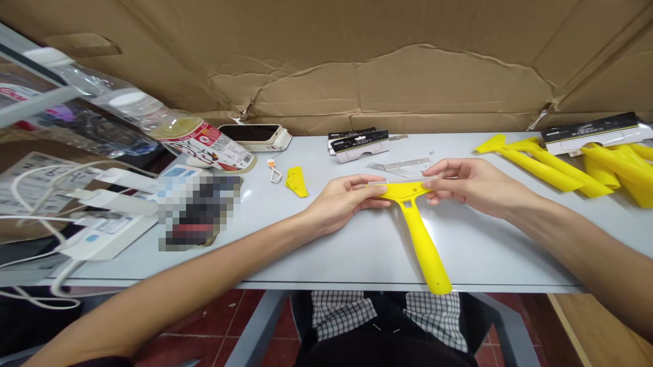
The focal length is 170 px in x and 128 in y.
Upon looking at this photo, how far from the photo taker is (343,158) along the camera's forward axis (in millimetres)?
337

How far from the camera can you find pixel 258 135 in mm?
505

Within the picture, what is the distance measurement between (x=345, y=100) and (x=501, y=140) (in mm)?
348

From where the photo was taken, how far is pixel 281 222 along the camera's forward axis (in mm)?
231

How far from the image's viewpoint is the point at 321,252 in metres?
0.26

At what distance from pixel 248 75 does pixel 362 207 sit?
39.2 cm

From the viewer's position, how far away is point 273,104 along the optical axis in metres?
0.41

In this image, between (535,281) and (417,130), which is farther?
(417,130)

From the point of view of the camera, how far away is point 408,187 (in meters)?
0.22

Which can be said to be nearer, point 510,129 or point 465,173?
point 465,173

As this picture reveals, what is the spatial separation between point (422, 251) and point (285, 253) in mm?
182

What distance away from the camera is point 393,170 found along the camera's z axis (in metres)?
0.30

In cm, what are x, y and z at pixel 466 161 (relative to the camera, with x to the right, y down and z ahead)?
(18.0, -3.8, 17.5)

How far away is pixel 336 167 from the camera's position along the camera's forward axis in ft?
1.17

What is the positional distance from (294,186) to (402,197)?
0.692 feet

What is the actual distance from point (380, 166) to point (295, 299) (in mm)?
503

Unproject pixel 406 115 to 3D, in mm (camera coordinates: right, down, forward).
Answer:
(174, -200, 333)

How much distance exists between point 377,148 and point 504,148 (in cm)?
25.8

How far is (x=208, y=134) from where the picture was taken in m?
0.34

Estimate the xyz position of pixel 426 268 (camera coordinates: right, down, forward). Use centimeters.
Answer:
(12.1, 14.0, 18.1)
